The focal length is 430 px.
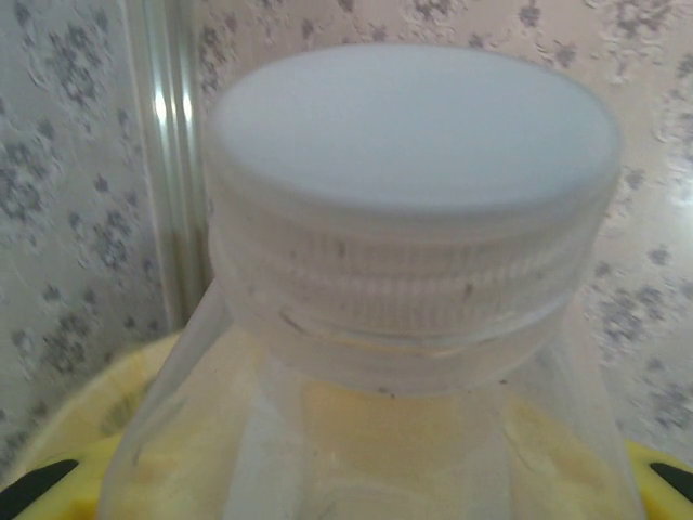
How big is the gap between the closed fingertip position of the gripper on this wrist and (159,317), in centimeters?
37.8

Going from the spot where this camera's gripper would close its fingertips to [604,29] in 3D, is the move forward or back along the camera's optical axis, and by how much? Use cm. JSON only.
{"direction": "forward", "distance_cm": 14.4}

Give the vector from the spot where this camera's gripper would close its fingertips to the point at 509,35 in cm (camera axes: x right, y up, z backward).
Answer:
(9.4, 17.1, -16.2)

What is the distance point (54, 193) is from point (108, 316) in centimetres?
11.7

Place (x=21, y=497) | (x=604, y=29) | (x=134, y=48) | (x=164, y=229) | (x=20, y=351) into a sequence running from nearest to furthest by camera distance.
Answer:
(x=21, y=497) → (x=604, y=29) → (x=20, y=351) → (x=134, y=48) → (x=164, y=229)

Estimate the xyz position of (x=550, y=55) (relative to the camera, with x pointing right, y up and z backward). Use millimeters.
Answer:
(119, 122, -251)

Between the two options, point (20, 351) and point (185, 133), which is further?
point (185, 133)

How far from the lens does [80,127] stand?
293 millimetres

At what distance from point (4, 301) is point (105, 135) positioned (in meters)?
0.133

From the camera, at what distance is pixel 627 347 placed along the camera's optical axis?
31.0 centimetres

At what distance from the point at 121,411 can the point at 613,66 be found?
385mm

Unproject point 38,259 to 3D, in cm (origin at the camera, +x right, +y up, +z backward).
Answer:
(-21.4, 0.1, -28.7)

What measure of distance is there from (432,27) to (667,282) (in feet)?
0.751

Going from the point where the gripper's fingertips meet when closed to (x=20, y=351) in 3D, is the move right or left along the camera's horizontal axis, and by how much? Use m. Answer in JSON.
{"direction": "left", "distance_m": 0.230}

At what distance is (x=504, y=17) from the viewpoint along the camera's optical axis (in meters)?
0.252

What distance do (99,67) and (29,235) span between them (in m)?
0.125

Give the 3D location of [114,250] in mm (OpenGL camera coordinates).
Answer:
(-195, 8, -345)

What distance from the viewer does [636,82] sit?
24.2 centimetres

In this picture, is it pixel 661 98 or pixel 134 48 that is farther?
pixel 134 48

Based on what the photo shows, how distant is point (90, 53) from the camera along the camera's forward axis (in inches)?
11.25

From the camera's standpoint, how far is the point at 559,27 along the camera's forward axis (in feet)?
0.801

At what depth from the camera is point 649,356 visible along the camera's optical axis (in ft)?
1.009

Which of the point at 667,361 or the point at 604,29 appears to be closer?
the point at 604,29

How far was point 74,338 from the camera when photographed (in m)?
0.329

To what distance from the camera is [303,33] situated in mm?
298

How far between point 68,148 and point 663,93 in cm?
37.5

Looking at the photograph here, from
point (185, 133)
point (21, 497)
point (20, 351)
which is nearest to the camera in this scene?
point (21, 497)
